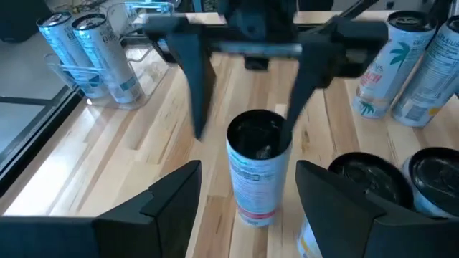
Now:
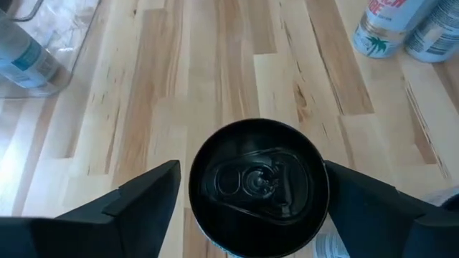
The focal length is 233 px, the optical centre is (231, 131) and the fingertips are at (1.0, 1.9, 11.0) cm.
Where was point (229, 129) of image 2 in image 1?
[246, 114]
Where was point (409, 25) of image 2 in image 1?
[386, 95]
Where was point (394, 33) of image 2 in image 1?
[378, 100]
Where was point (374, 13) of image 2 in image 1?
[363, 86]
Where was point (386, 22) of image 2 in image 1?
[370, 91]
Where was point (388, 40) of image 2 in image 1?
[373, 104]
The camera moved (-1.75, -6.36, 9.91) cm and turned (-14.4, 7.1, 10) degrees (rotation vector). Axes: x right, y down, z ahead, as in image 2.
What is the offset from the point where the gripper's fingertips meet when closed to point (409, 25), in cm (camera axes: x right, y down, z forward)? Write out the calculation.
In image 1: (386, 95)
Lens distortion: small
Without the rotation = (386, 95) rotated by (14.4, -7.1, -10) degrees = (345, 11)
Disparity in x = 345 - 409 = -64 px
Pixels from centre = 345 - 231 = 114 px
Depth = (focal length * move right - pixels from centre * move ahead) / disparity = (233 * (-1.75) - 114 * 9.91) / (-64) = (-407.75 - 1129.74) / (-64) = -1537.49 / (-64) = 24.0 cm
Right of the camera ≈ 18.6 cm
Down from the camera ≈ -11.1 cm
From the fingertips = (right, down, depth) - fingertips = (18.6, -11.1, 24.0) - (1.0, 1.9, 11.0) = (17.6, -13.0, 13.0) cm
Between the fingers? no
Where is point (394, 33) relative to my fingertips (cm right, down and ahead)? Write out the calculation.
In image 1: (378, 100)
Lens distortion: small
Without the rotation = (378, 100) rotated by (14.4, -7.1, -10) degrees = (337, 18)
Disparity in x = 337 - 394 = -57 px
Pixels from centre = 337 - 231 = 106 px
Depth = (focal length * move right - pixels from centre * move ahead) / disparity = (233 * (-1.75) - 106 * 9.91) / (-57) = (-407.75 - 1050.46) / (-57) = -1458.21 / (-57) = 25.6 cm
Right of the camera ≈ 18.2 cm
Down from the camera ≈ -10.9 cm
From the fingertips = (right, down, depth) - fingertips = (18.2, -10.9, 25.6) - (1.0, 1.9, 11.0) = (17.2, -12.8, 14.6) cm
Between the fingers? no
